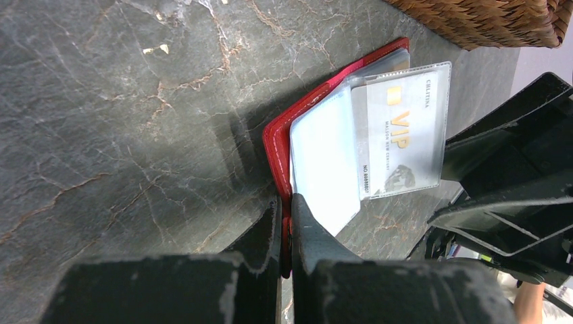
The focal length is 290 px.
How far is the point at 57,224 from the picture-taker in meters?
0.094

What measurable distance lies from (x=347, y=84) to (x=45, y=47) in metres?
0.136

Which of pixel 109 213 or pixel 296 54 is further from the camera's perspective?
pixel 296 54

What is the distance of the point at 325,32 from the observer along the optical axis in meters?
0.157

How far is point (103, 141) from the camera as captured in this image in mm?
97

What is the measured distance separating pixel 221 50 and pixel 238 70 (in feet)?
0.038

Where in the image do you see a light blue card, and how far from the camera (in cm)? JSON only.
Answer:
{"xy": [324, 162], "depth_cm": 16.4}

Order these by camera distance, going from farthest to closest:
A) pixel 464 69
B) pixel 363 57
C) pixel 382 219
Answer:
pixel 464 69
pixel 382 219
pixel 363 57

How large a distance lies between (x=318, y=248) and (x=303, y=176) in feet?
0.237

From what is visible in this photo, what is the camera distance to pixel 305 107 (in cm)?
14.4

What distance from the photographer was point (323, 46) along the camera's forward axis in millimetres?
159

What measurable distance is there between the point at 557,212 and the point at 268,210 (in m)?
0.196

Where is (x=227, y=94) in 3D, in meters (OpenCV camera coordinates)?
(-0.027, -0.029, 0.125)

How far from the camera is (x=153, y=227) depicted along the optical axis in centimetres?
11.7

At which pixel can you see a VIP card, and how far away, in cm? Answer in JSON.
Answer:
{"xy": [402, 131], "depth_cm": 18.7}

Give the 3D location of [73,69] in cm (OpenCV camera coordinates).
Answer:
(-6.5, -2.8, 8.6)

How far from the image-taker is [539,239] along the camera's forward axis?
19.1 centimetres

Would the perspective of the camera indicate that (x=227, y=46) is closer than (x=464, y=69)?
Yes

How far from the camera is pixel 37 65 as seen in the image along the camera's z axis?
0.080 meters
